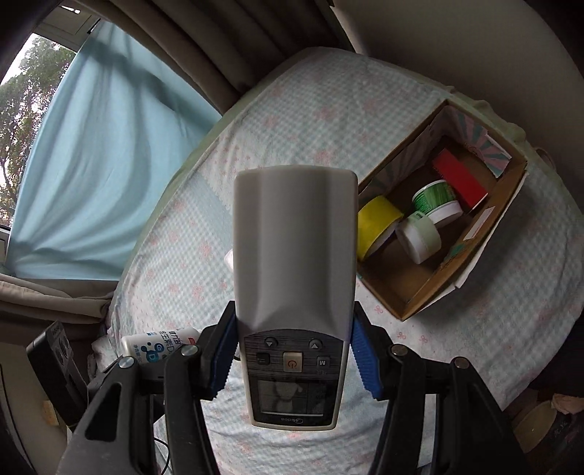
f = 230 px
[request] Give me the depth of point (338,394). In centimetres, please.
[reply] Point (338,394) sits about 10.3 centimetres away.
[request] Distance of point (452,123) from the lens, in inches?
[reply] Around 10.6 inches.
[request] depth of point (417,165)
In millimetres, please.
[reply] 321 millimetres from the camera.
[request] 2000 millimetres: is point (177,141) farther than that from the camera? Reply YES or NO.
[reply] NO
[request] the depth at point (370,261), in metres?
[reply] It's about 0.356 metres away.
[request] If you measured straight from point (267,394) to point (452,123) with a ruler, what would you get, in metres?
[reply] Around 0.450 metres, point to point.
